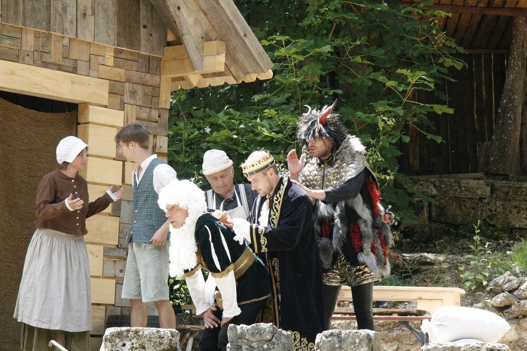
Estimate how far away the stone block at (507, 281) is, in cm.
1546.9
